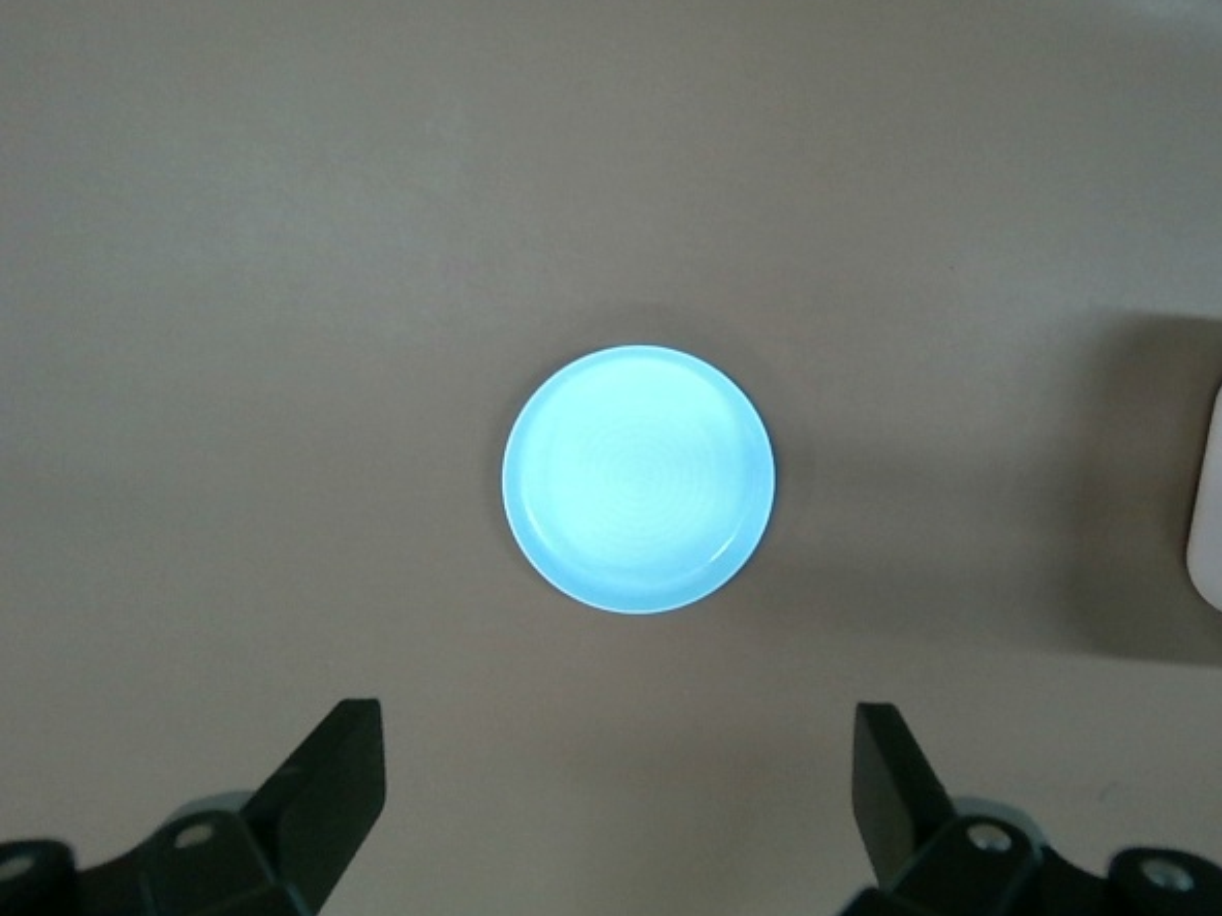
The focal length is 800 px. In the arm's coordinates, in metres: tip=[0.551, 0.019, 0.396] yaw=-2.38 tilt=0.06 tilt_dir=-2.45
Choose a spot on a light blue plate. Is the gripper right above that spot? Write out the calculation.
Light blue plate: pixel (642, 472)
Spot straight below the gripper: (620, 482)
Gap right in the image: about 0.015 m
Gap up in the image: about 0.006 m
Image right, in the arm's axes = (cos(yaw), sin(yaw)) = (cos(-2.38), sin(-2.38)) = (-0.724, -0.690)
Image up, in the arm's axes = (-sin(yaw), cos(yaw)) = (0.690, -0.724)
Move = gap right * image right + gap up * image up = 0.015 * (-0.724, -0.690) + 0.006 * (0.690, -0.724) = (-0.007, -0.015) m
New position = tip + move = (0.551, 0.019) + (-0.007, -0.015) = (0.544, 0.004) m
Length of the move = sqrt((-0.007)^2 + (-0.015)^2) = 0.017 m
Lined up (within 0.02 m)? 0.017 < 0.02, so yes
